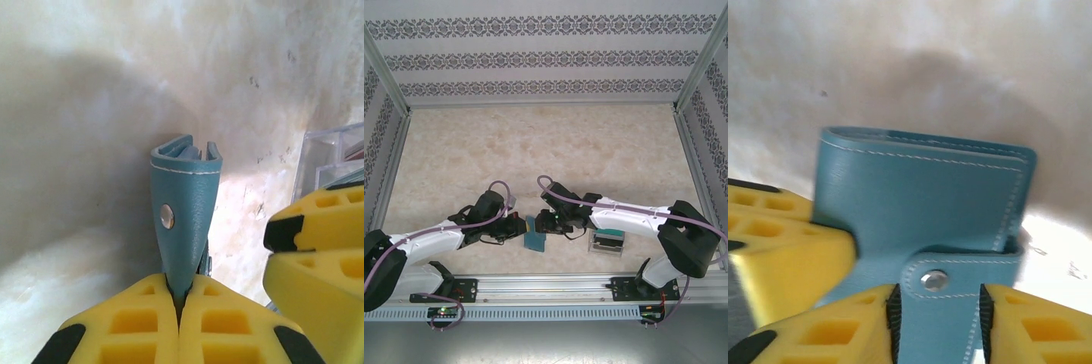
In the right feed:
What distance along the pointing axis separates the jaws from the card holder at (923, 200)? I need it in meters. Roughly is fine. 0.03 m
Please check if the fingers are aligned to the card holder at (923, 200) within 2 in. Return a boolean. true
